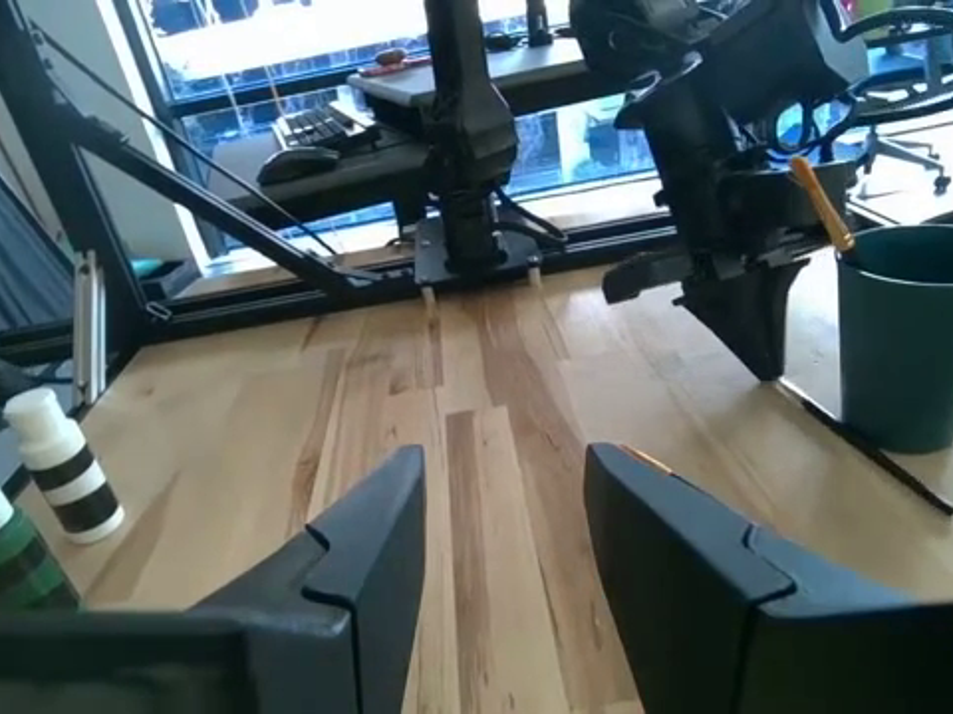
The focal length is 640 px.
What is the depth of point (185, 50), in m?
3.308
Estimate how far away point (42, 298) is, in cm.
291.4
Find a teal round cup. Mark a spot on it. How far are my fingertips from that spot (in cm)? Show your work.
Where the fingertips would meet: pixel (517, 465), depth ≈ 10.9 cm
Teal round cup: pixel (926, 308), depth ≈ 30.3 cm
Ahead = object depth − fingertip depth = 30.3 − 10.9 = 19.4 cm
Right of the fingertips ≈ 21.4 cm
Down from the fingertips ≈ -4.1 cm
Straight-line distance = √(ahead² + right² + down²) = √(19.4² + 21.4² + (-4.1)²) = 29.2 cm
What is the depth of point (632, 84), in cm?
42.8
